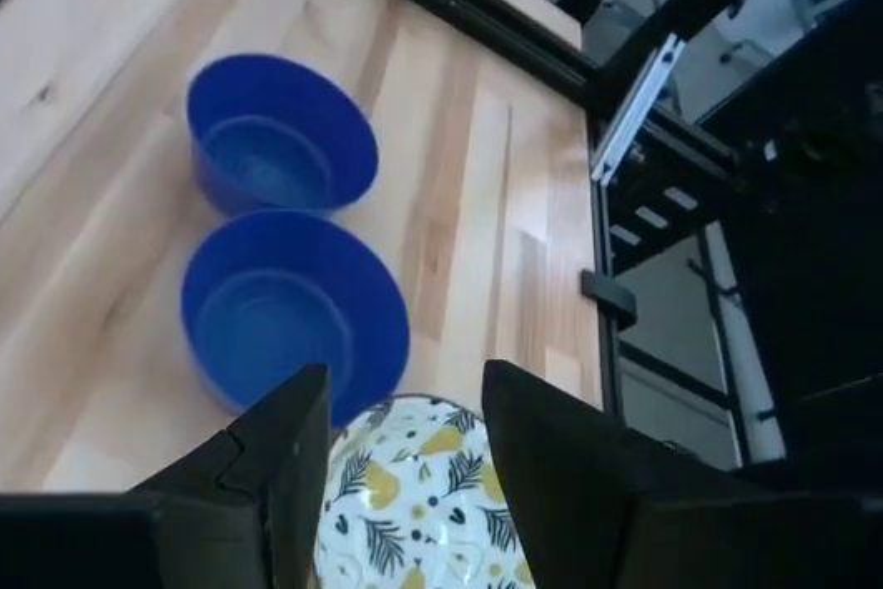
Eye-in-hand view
Input: Looking at this frame, how far are the fingertips from the blue bowl @ column 280, row 128?
Output: 30.6 centimetres.
Input: From the gripper's perspective, how far above or below its aim is the patterned cream-white ceramic bowl @ column 416, row 524?
Output: Down by 15.5 centimetres.
Input: Please say if the patterned cream-white ceramic bowl @ column 416, row 524 is on the left or right of the tool.
Output: Right.
Input: Estimate how much forward motion is left before the fingertips come level with the patterned cream-white ceramic bowl @ column 416, row 524.
Output: 12.8 centimetres.
